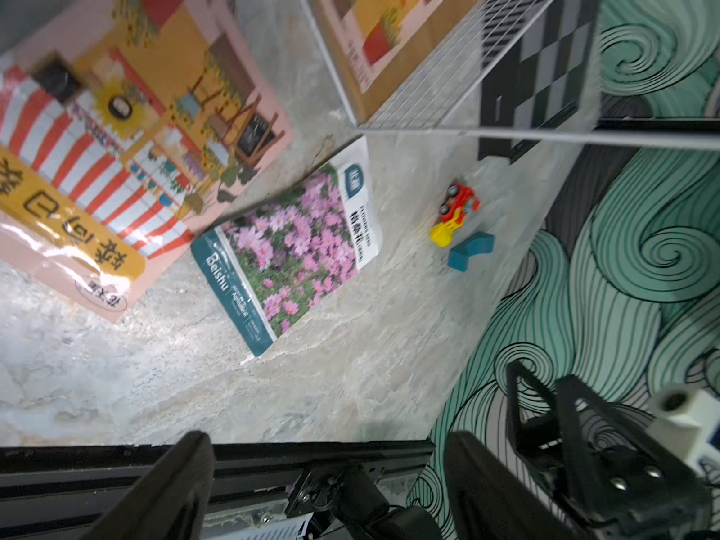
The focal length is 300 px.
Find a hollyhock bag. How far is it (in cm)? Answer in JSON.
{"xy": [275, 259], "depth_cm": 25.5}
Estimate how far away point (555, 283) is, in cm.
62.7
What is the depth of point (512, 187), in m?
0.488
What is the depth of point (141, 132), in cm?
17.2
